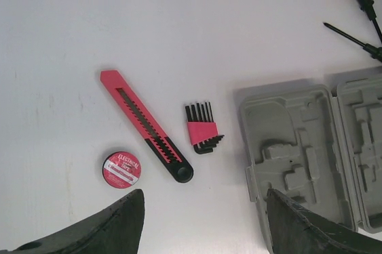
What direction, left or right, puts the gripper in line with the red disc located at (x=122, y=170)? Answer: left
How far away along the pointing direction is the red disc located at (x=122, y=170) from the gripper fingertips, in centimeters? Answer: 10.5
